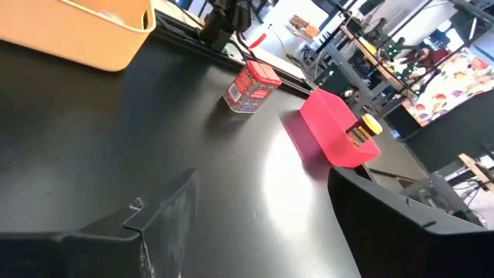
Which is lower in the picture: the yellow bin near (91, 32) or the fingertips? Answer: In the picture, the fingertips appear lower than the yellow bin near (91, 32).
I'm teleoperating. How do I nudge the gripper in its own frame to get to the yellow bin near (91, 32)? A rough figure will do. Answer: That's 7 inches to the left, 3 inches up and 8 inches forward.
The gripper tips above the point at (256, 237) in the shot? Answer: Yes.
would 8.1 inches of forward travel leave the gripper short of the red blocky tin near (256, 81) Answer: Yes.
